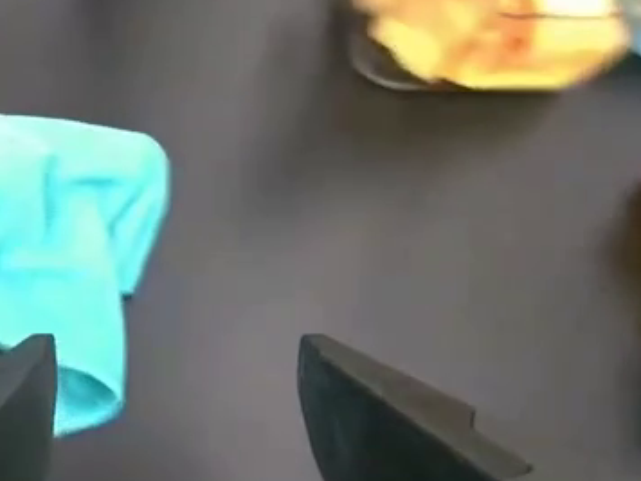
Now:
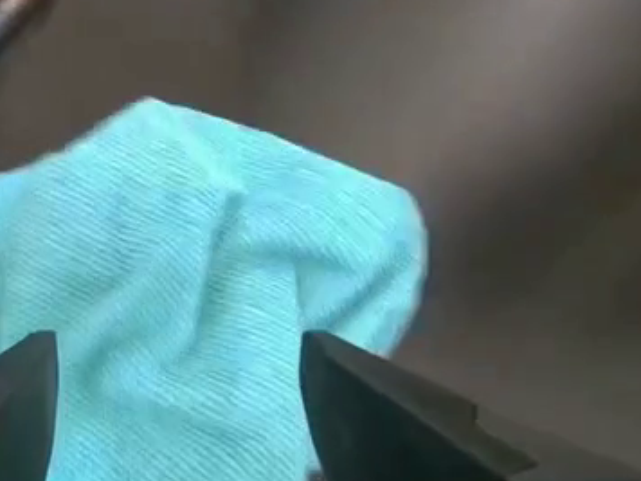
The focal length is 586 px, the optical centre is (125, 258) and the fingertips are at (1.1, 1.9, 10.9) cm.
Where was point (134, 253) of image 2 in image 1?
[1, 198]
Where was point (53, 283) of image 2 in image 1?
out of view
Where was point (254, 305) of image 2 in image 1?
[74, 213]
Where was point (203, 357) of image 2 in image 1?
[50, 243]
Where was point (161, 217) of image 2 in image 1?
[13, 176]
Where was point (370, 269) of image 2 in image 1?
[135, 182]
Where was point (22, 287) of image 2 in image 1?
out of view
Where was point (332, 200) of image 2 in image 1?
[106, 149]
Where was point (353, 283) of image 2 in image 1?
[127, 191]
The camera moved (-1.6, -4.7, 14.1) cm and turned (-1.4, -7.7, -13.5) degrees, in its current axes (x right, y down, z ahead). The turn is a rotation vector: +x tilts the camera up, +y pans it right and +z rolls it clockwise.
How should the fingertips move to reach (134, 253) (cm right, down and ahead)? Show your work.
In image 1: (1, 198)
Lens distortion: small
With the camera's turn undone = (1, 198) rotated by (1.4, 7.7, 13.5) degrees = (99, 167)
Shift in y = 167 − 253 = -86 px
Pixels from centre = 167 − 258 = -91 px
Depth = (focal length × move down − pixels from centre × move ahead) / shift = (586 × (-4.7) − (-91) × 14.1) / (-86) = (-2754.2 − (-1283.1)) / (-86) = -1471.1 / (-86) = 17.1 cm
Right of the camera = (x − centre x) × depth / focal length = (134 − 125) × 17.1 / 586 = 0.3 cm
Down from the camera = (y − centre y) × depth / focal length = (253 − 258) × 17.1 / 586 = -0.1 cm
Offset = (right, down, depth) − fingertips = (0.3, -0.1, 17.1) − (1.1, 1.9, 10.9) = (-0.8, -2.0, 6.2) cm
Between the fingers? no
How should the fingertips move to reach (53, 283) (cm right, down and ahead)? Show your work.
In image 1: out of view, so can't triangulate
Estimated depth ≈ 16.7 cm
Right of the camera = (x − centre x) × depth / focal length = (53 − 125) × 16.7 / 586 = -2.1 cm
Down from the camera = (y − centre y) × depth / focal length = (283 − 258) × 16.7 / 586 = 0.7 cm
Offset = (right, down, depth) − fingertips = (-2.1, 0.7, 16.7) − (1.1, 1.9, 10.9) = (-3.2, -1.2, 5.8) cm
Between the fingers? no
